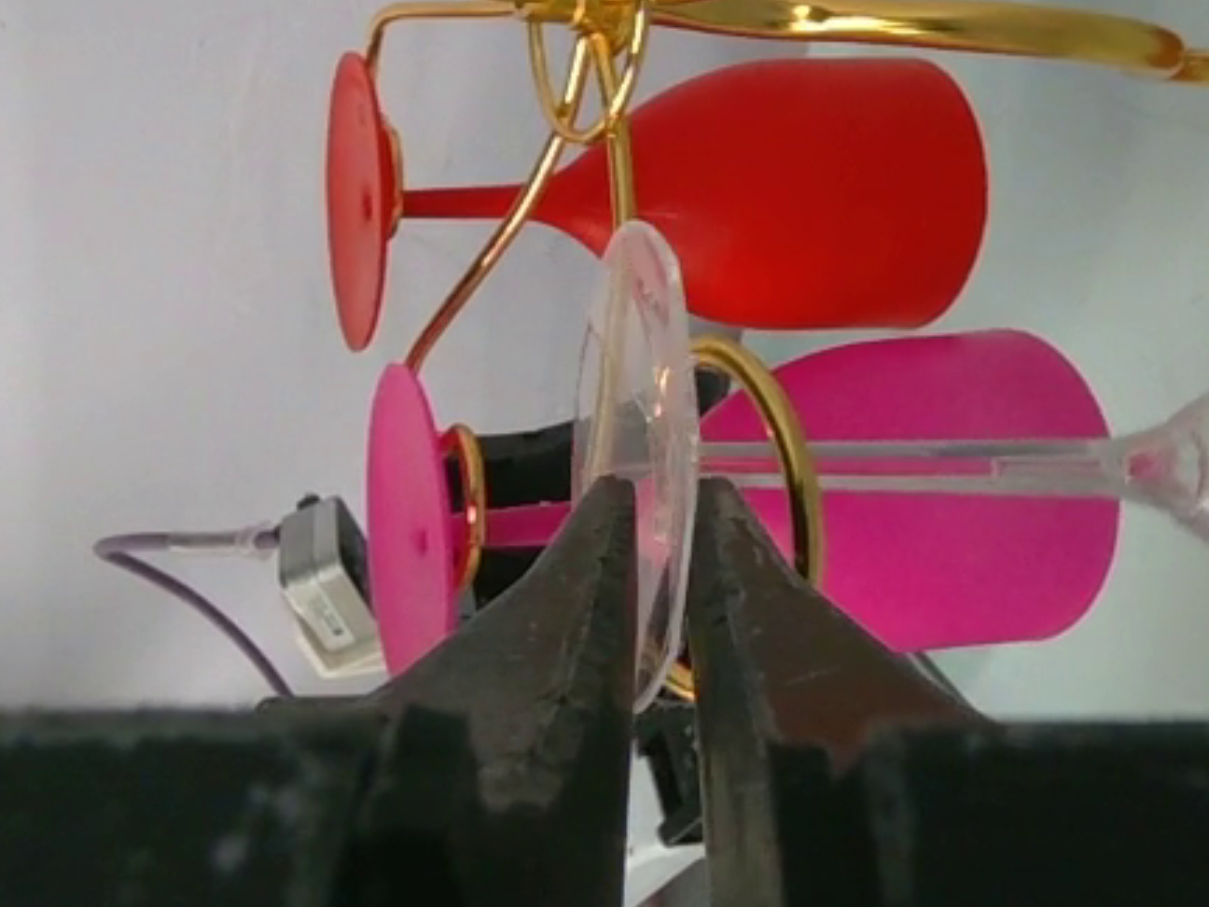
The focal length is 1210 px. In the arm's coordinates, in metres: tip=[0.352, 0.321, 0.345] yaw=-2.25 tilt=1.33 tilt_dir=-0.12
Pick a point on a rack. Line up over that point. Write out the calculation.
Rack: at (924, 29)
Going straight down, the gripper lands: right of the image
Error right in the image ≈ -0.044 m
Error up in the image ≈ 0.083 m
Image right, in the arm's axes = (cos(yaw), sin(yaw)) = (cos(-2.25), sin(-2.25)) = (-0.628, -0.778)
Image up, in the arm's axes = (-sin(yaw), cos(yaw)) = (0.778, -0.628)
Move = error right × image right + error up × image up = -0.044 × (-0.628, -0.778) + 0.083 × (0.778, -0.628) = (0.092, -0.018) m
Target = tip + move = (0.352, 0.321) + (0.092, -0.018) = (0.444, 0.303) m
Length of the move = √(0.092² + (-0.018)²) = 0.094 m
Already lined up (within 0.02 m)? 0.094 ≥ 0.02, so no
